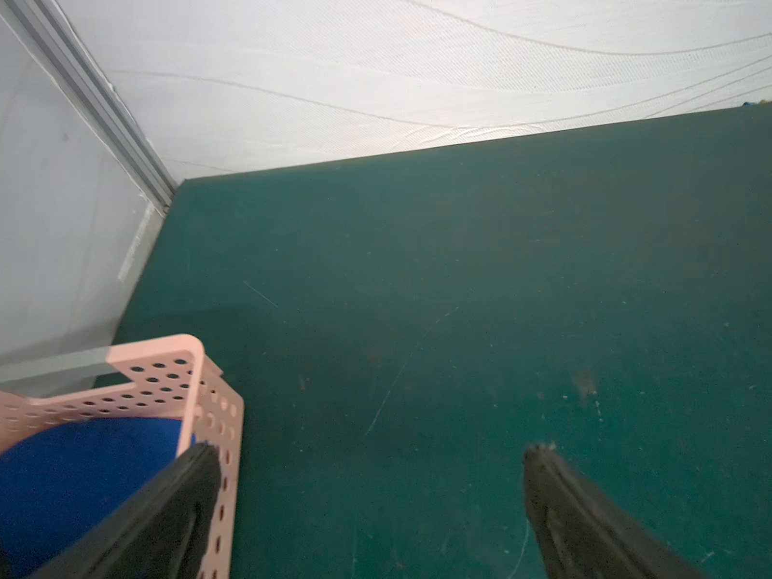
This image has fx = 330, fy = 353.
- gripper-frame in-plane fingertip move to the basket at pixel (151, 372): Left: 14.4 cm, down: 6.0 cm.
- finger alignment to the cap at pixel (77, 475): Left: 20.4 cm, down: 13.0 cm.
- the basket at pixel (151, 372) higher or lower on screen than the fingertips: Higher.
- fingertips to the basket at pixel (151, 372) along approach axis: 10.3 cm.
